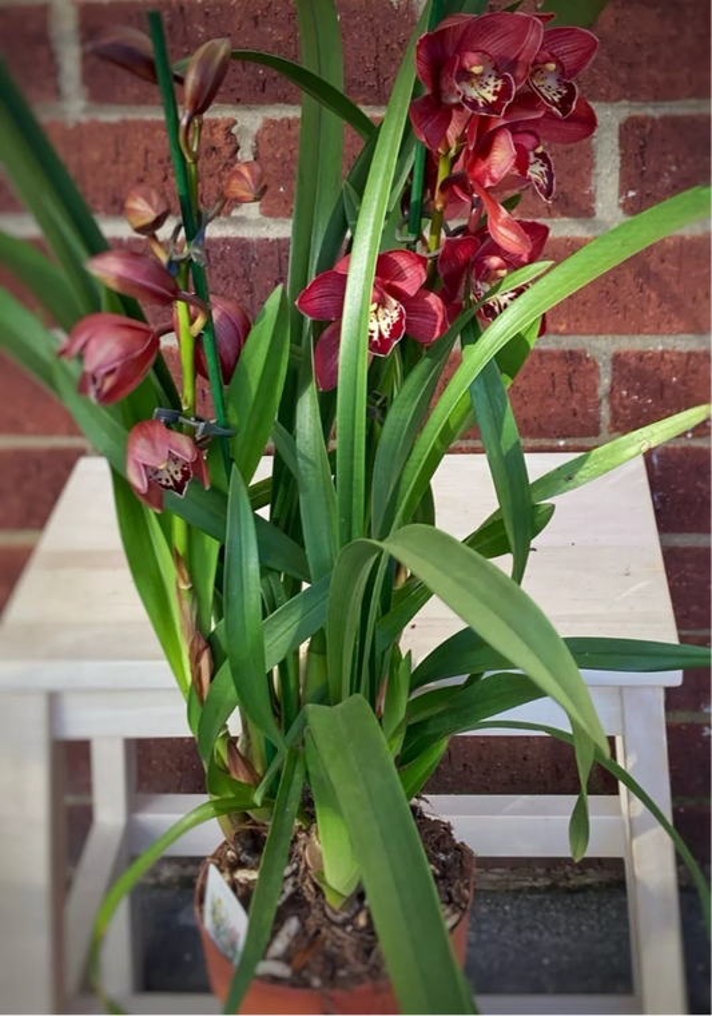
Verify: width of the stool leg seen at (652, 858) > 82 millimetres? No
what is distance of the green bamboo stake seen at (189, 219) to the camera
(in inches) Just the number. 30.3
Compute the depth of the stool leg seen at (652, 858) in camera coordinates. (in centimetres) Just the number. 103.5
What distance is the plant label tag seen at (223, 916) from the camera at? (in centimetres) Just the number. 90.5
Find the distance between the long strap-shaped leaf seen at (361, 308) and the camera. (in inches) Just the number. 33.1
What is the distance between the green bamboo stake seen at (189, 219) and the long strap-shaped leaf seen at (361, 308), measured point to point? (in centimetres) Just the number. 12.2
